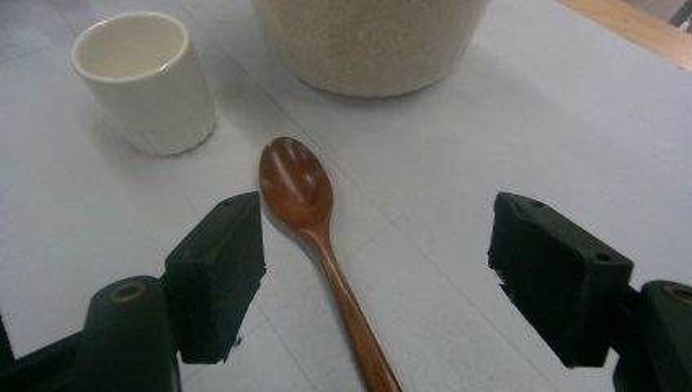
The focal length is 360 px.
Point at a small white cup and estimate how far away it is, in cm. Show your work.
Pixel: (149, 79)
Edges: (100, 103), (200, 63)
Apparent size = √((200 − 100)² + (103 − 63)²) = 108 px
Physical size ≈ 6.0 cm
Distance from the camera = focal length × physical size ÷ apparent size = 360 × 6.0 ÷ 108 = 20.0 cm
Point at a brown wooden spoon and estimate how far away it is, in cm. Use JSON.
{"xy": [297, 183], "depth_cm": 21.4}
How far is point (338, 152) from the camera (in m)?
0.249
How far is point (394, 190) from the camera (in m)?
0.234
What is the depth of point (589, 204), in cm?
23.3
